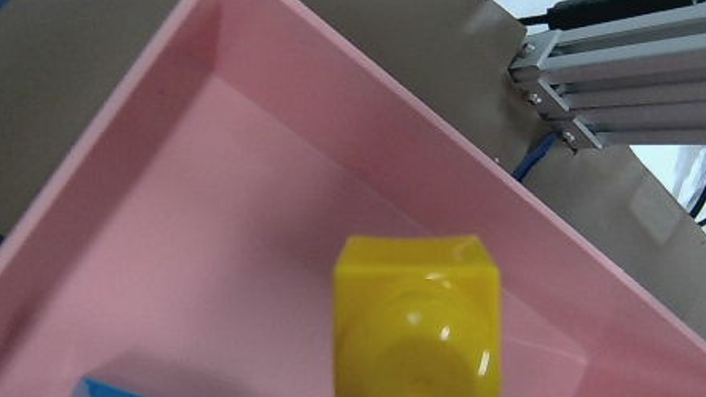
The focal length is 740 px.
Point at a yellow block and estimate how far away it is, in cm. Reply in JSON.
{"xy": [416, 302], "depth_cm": 13.3}
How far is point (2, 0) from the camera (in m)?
0.28
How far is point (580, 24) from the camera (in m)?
0.37
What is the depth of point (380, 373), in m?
0.13
